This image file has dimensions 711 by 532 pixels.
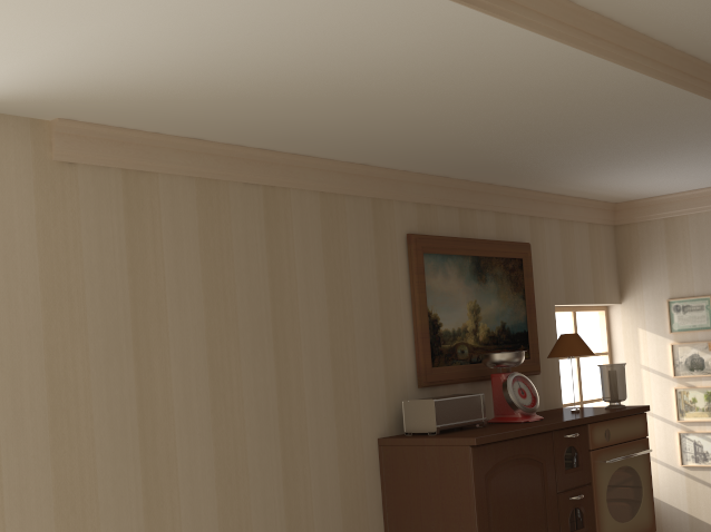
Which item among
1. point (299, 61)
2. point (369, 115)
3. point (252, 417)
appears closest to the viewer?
point (299, 61)

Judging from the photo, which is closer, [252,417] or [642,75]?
[642,75]

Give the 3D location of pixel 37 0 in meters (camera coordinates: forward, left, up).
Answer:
(2.19, 0.68, 0.57)

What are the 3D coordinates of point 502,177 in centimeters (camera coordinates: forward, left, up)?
(471, -70, 42)

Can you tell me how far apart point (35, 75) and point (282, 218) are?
1.33 meters

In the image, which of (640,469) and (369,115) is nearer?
(369,115)

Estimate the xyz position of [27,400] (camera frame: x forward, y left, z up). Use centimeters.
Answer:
(298, 98, -40)

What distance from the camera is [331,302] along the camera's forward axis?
4004mm

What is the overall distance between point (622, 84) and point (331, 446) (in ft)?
5.81

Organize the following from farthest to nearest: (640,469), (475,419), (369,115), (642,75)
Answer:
(640,469), (475,419), (369,115), (642,75)

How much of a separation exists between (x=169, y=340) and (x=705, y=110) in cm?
210

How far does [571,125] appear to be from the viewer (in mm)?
3705

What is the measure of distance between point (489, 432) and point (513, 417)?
0.43m

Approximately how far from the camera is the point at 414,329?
4.35 m

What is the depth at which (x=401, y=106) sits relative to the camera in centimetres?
327

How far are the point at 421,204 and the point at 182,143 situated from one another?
1.37 metres

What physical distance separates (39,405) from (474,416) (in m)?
1.92

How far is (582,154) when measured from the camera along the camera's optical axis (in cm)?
428

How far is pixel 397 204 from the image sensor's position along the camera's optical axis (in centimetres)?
439

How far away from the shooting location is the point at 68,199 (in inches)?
125

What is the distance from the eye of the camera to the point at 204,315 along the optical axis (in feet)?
11.5

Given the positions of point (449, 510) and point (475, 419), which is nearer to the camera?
point (449, 510)

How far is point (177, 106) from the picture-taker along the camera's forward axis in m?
3.09
